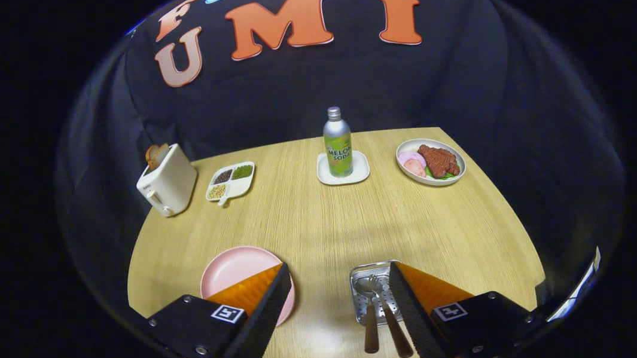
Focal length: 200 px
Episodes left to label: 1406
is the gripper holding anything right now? No, the jaws are open and don't appear to be holding anything.
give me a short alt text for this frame Gripper over a wooden table set with food and dishes
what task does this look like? Setting or clearing a dining table
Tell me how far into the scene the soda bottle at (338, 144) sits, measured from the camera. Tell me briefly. It's roughly 41.9 centimeters from the lens.
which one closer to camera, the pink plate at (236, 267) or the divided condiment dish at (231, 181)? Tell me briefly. The closer one is the pink plate.
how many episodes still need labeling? There are 1406 episodes left to label.
